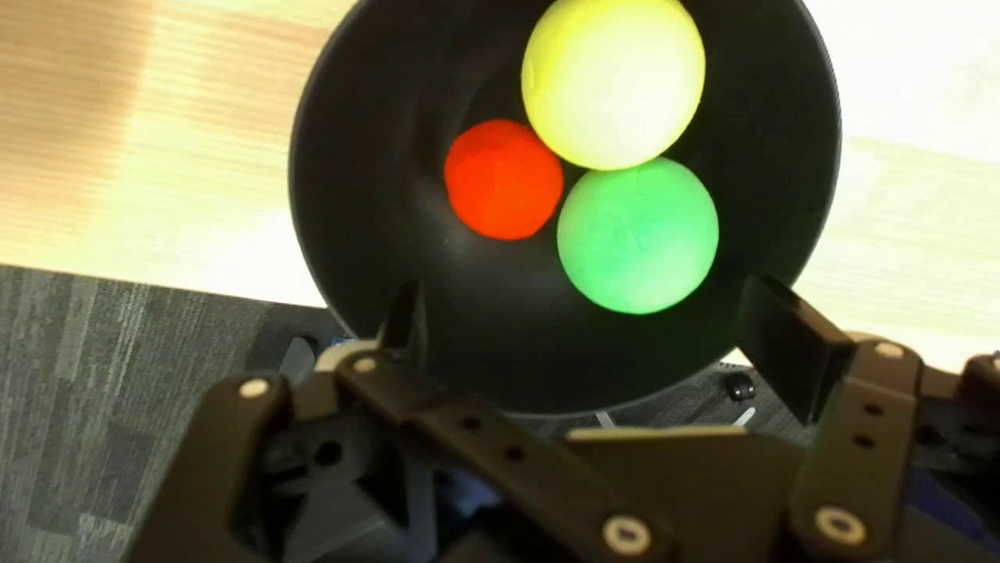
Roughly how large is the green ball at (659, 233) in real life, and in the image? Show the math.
True size: about 5.6 cm
Endpoints: (559, 254), (717, 222)
Size in pixels = sqrt((717 - 559)^2 + (254 - 222)^2) = 161 px
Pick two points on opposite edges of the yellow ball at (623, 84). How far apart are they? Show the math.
True size: about 5.6 cm
Endpoints: (522, 84), (702, 84)
Size in pixels = 702 - 522 = 180 px
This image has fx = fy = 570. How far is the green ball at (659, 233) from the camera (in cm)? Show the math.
Depth = focal length * true size / size in pixels = 570 * 5.6 / 161 = 19.8 cm
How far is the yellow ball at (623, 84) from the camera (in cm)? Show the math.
Depth = focal length * true size / size in pixels = 570 * 5.6 / 180 = 17.7 cm
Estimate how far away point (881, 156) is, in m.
0.239
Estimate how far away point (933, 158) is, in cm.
23.9
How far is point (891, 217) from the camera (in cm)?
25.2
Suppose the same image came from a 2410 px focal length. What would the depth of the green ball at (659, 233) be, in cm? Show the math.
Depth = focal length * true size / size in pixels = 2410 * 5.6 / 161 = 83.8 cm
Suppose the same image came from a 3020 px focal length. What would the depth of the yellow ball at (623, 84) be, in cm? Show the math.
Depth = focal length * true size / size in pixels = 3020 * 5.6 / 180 = 94.0 cm
